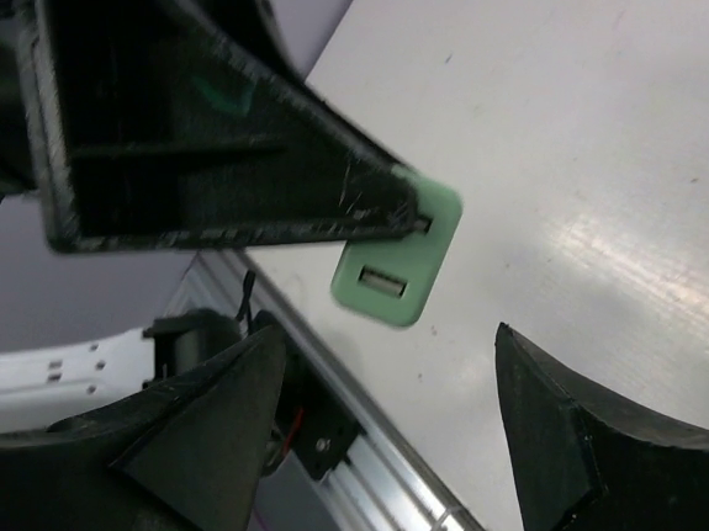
### How far in front of the tool tip does the green power strip sit along the approach axis, ignoring sideways offset? In cm, please. Number only.
0.6

### If the jaws kept going straight ahead, would they pass within 4cm of the green power strip? Write 1 for yes and 0 for no.
1

